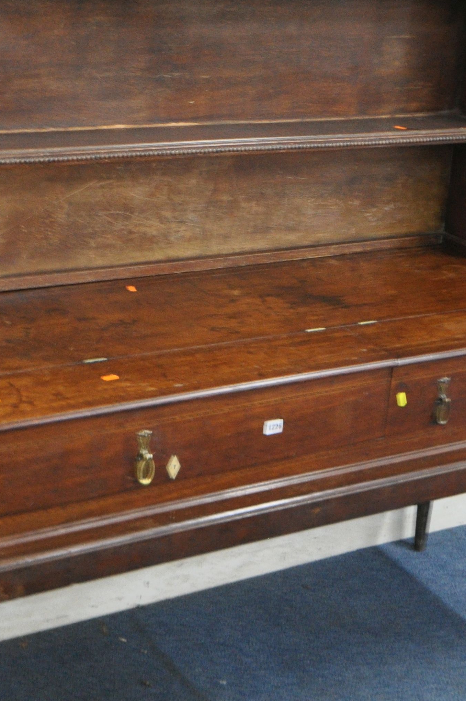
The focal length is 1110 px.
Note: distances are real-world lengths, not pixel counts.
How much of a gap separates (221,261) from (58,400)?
2.37 ft

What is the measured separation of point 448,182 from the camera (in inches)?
102

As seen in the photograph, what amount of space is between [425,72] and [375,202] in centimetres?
31

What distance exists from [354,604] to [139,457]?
115cm

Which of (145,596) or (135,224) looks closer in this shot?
(135,224)

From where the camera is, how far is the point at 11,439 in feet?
5.46

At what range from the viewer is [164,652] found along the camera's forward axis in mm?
2533

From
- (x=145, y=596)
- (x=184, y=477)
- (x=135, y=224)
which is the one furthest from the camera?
(x=145, y=596)

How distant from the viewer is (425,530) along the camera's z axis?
9.65ft

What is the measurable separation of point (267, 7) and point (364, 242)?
1.94ft

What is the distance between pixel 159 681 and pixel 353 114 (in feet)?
4.21

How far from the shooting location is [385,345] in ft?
6.64

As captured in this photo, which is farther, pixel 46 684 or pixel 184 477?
pixel 46 684

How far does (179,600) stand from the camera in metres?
2.72

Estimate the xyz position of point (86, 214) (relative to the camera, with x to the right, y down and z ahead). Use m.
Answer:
(-0.29, -0.27, 2.18)

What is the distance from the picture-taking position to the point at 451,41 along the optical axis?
245 cm

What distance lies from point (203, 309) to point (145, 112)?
0.41 m

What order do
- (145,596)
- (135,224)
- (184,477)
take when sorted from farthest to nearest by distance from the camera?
1. (145,596)
2. (135,224)
3. (184,477)

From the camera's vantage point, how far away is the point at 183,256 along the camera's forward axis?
233cm

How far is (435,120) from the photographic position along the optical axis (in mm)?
2430

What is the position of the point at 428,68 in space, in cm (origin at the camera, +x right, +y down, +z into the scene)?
(44, -63, 245)

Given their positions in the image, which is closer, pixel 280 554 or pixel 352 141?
pixel 352 141

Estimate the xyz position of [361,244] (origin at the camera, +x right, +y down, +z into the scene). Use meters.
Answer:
(0.29, -0.24, 2.51)
